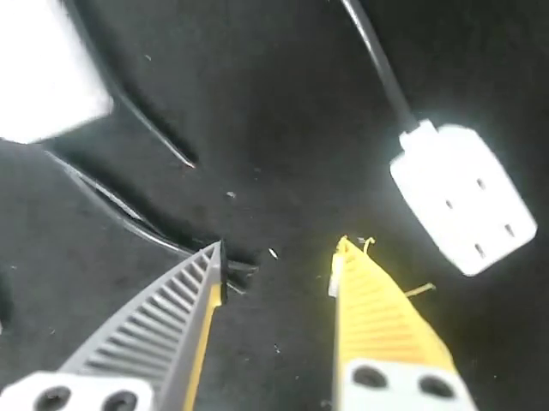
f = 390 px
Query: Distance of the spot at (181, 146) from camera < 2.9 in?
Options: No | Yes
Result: No
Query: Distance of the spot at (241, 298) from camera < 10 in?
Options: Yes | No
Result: Yes
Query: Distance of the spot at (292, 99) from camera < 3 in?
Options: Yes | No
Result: No
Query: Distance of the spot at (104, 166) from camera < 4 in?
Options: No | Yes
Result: No
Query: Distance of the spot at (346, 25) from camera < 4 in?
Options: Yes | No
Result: No
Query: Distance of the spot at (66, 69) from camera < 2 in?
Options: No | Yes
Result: No
